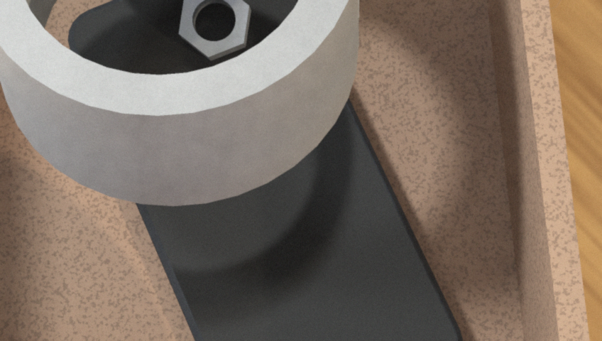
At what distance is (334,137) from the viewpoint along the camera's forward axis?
586 mm

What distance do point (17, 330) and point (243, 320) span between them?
6.6cm

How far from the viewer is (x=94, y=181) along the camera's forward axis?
52.6 cm

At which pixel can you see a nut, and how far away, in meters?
[221, 45], 0.585 meters

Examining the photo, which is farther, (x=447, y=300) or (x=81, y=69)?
(x=447, y=300)

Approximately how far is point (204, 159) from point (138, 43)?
0.325ft

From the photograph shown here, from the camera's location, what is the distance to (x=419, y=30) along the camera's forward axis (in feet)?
1.99

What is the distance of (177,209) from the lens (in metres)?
0.58

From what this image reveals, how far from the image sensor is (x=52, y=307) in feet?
1.90

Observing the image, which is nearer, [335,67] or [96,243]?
[335,67]

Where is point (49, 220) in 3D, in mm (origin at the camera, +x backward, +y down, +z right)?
(-587, 15, -74)

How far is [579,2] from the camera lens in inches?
24.11

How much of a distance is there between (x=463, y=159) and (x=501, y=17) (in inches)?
1.78

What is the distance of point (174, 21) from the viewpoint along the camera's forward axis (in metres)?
0.60

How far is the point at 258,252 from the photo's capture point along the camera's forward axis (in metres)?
0.57

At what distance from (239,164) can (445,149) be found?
0.321ft

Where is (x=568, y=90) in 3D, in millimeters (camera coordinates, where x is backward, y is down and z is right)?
(-603, -24, 80)
